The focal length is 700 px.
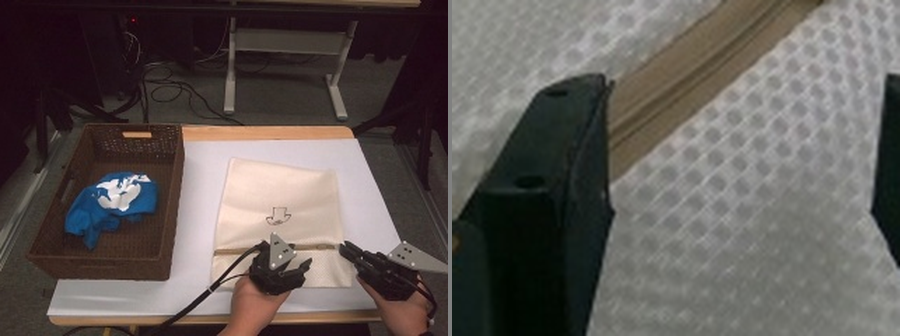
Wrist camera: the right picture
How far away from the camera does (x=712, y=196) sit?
0.401 feet

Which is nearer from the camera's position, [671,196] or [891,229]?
[891,229]

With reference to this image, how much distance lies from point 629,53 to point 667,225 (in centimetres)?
3.1

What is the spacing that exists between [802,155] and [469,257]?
73 mm

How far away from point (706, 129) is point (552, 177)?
0.055 meters

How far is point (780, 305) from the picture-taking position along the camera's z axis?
0.123 m

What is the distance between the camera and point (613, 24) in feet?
0.398

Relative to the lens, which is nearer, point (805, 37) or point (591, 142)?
point (591, 142)

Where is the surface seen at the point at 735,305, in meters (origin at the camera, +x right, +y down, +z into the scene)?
(0.010, 0.023, 0.122)

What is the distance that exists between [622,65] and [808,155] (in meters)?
0.037

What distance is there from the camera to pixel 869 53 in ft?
0.427

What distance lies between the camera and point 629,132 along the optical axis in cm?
12.1

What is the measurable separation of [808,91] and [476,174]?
61 mm

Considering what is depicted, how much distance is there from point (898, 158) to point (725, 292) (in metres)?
0.044

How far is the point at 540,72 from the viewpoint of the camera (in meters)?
0.107

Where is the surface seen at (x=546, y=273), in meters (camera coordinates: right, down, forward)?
(-0.013, 0.011, 0.073)

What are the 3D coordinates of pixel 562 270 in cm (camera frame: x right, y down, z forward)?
(-1.2, 1.0, 7.3)

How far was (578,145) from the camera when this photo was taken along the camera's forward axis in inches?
3.19

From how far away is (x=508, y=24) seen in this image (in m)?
0.139

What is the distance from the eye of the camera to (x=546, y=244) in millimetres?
72
